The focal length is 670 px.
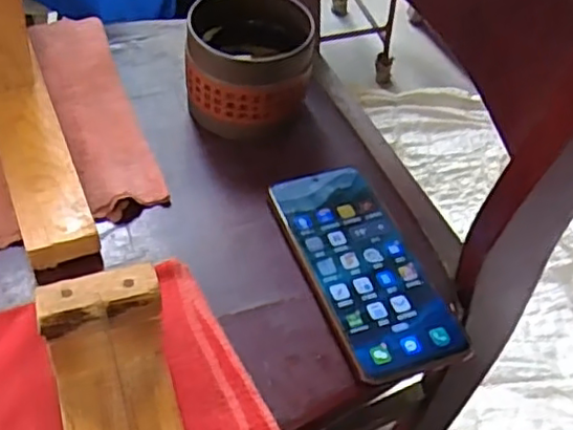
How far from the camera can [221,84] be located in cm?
48.9

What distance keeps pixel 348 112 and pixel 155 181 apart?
0.19 meters

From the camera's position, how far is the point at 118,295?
32.4 cm

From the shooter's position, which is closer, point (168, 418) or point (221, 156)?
point (168, 418)

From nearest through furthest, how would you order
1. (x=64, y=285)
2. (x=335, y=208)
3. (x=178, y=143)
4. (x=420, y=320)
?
(x=64, y=285) → (x=420, y=320) → (x=335, y=208) → (x=178, y=143)

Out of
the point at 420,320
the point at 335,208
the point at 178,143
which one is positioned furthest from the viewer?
the point at 178,143

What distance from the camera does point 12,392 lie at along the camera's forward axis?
364 millimetres

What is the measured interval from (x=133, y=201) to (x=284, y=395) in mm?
175

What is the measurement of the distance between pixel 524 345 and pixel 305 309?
547 mm

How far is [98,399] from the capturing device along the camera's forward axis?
13.90 inches

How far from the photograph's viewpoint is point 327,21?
1363 mm

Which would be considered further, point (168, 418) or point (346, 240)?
point (346, 240)

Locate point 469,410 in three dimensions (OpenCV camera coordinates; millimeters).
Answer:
(209, 223, 768)

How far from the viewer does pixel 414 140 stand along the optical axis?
3.518ft

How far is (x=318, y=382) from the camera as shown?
39.8 cm

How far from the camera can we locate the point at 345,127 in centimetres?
54.7

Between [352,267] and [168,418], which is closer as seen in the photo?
[168,418]

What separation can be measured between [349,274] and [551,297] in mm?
577

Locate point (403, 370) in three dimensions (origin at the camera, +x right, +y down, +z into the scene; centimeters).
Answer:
(7.0, 9.3, 40.2)

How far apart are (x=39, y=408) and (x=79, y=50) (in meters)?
0.32

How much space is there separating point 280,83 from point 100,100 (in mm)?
147

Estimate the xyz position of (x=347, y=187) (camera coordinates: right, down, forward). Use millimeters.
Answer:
(44, -20, 488)

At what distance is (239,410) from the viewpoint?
375mm
